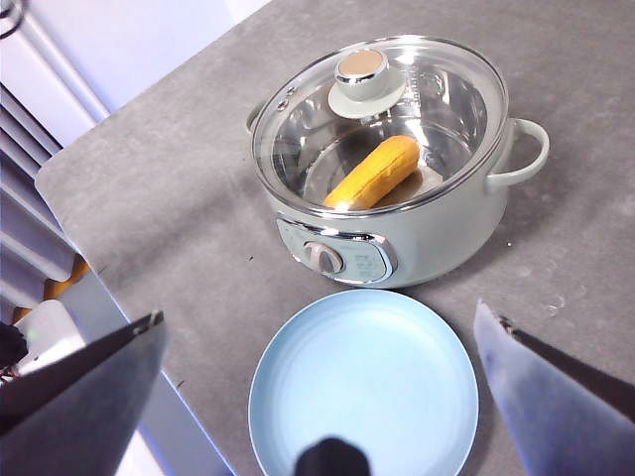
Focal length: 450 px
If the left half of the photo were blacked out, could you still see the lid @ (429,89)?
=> yes
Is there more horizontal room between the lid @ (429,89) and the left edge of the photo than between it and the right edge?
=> yes
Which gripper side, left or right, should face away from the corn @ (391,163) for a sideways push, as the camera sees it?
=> left
